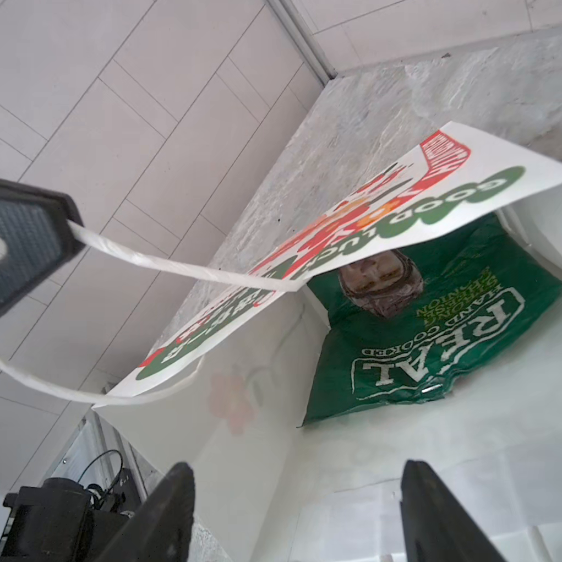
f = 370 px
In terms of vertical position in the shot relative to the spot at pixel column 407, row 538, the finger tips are further up.
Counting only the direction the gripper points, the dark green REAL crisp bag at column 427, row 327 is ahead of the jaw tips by 19cm.
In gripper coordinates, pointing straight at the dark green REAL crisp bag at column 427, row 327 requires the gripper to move down.
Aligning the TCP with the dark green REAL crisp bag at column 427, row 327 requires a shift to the right.
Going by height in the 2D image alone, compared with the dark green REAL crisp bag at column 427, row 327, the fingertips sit lower.
